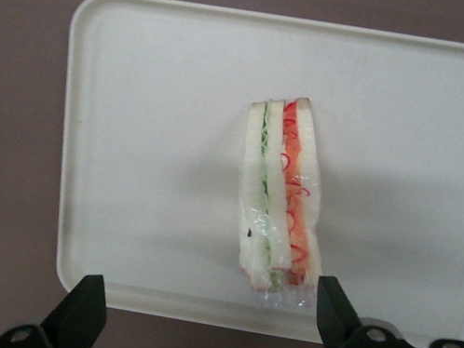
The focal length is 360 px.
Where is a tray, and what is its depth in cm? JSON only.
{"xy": [146, 124], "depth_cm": 29.5}
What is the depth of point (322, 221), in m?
0.30
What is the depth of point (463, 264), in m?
0.30
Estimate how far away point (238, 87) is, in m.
0.28
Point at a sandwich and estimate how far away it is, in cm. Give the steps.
Position in the image: (279, 201)
Edges: (279, 100), (279, 289)
Apparent size = 289 - 100 = 189 px
Physical size ~ 13.7 cm
Depth = focal length * physical size / apparent size = 360 * 13.7 / 189 = 26.1 cm
